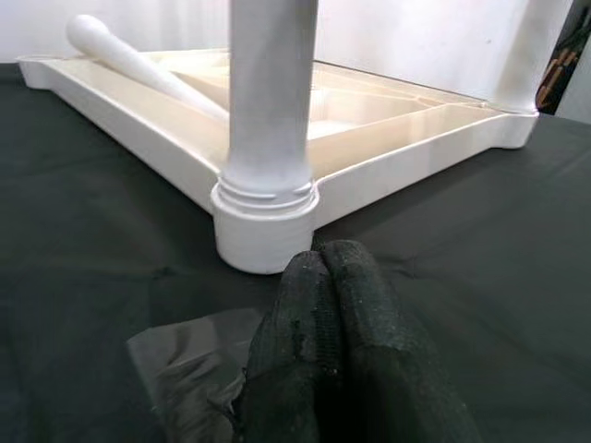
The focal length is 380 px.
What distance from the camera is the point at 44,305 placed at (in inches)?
6.72

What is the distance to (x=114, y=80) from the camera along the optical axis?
1.323 ft

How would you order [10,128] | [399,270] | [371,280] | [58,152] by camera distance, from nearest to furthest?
[371,280]
[399,270]
[58,152]
[10,128]

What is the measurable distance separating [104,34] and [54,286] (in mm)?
357

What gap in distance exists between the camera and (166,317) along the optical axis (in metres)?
0.169

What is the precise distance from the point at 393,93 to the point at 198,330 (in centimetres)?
36.3

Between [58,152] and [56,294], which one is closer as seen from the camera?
[56,294]

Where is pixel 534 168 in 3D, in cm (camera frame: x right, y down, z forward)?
(23.7, -5.5, 37.5)

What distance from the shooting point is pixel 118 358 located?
149mm

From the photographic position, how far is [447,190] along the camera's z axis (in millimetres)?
311

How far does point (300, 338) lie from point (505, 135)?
0.427 meters

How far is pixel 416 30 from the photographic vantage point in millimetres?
859

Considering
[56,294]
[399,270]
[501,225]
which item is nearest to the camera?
[56,294]

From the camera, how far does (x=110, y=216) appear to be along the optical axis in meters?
0.238

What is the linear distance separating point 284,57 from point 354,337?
12.8 centimetres

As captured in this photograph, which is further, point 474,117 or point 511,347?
point 474,117

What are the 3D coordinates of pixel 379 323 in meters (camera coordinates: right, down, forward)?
(0.014, 0.017, 0.063)

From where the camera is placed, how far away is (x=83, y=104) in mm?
371

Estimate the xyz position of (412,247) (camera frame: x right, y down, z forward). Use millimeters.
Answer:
(71, 16, 235)

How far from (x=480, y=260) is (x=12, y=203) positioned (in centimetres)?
30.3

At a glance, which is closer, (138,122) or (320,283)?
(320,283)

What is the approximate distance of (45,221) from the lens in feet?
0.756

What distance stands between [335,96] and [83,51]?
1.000ft
